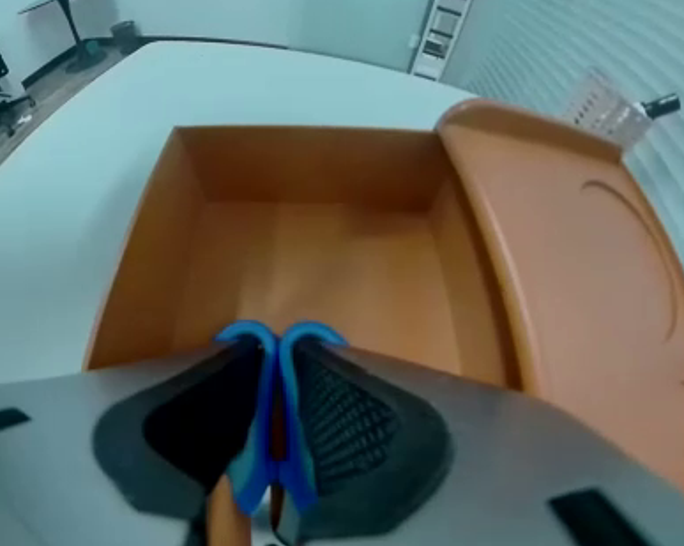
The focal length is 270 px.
(1) Say the depth of pixel (89,18). Tell me briefly.
Solution: I'd estimate 952 mm.
(2) Say the depth of pixel (430,75). Tell me briefly.
Solution: I'd estimate 1957 mm.
(3) Say the depth of pixel (110,234). Tell me briefly.
Solution: I'd estimate 142 mm.
(4) Say the depth of pixel (103,230). Tell me briefly.
Solution: I'd estimate 141 mm.
(5) Say the depth of pixel (402,36). Tell me briefly.
Solution: I'd estimate 1443 mm.
(6) Say the depth of pixel (181,66). Tell me briefly.
Solution: I'd estimate 241 mm.
(7) What distance separates pixel (156,119) from the camera? Tell me briefly.
Solution: It's roughly 194 mm from the lens.
(8) In the actual world, pixel (430,75) is how far from pixel (181,66)? Tell me briefly.
Solution: 2476 mm
